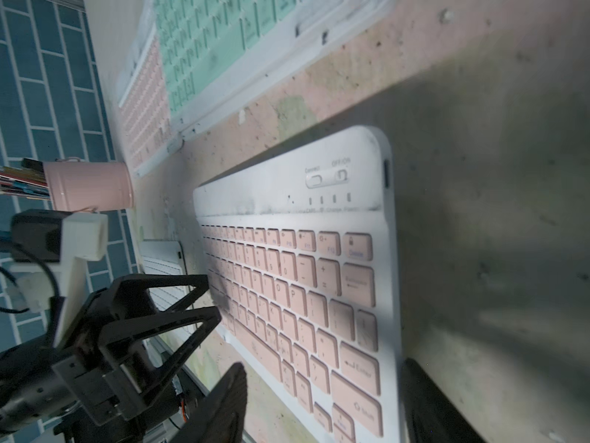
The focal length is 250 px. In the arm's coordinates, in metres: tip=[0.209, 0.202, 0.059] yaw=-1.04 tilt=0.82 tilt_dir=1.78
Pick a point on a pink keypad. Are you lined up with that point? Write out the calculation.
Pink keypad: at (304, 292)
Where the gripper would land if lowered straight down: (352, 344)
Error right in the picture ≈ -0.035 m
Error up in the picture ≈ 0.010 m
Picture right, in the arm's axes = (cos(yaw), sin(yaw)) = (cos(-1.04), sin(-1.04)) = (0.506, -0.862)
Picture up, in the arm's axes = (-sin(yaw), cos(yaw)) = (0.862, 0.506)
Move = error right × picture right + error up × picture up = -0.035 × (0.506, -0.862) + 0.010 × (0.862, 0.506) = (-0.009, 0.035) m
New position = tip + move = (0.209, 0.202) + (-0.009, 0.035) = (0.200, 0.237) m
Distance to move = √((-0.009)² + 0.035²) = 0.036 m
Lined up (within 0.02 m)? 0.036 ≥ 0.02, so no
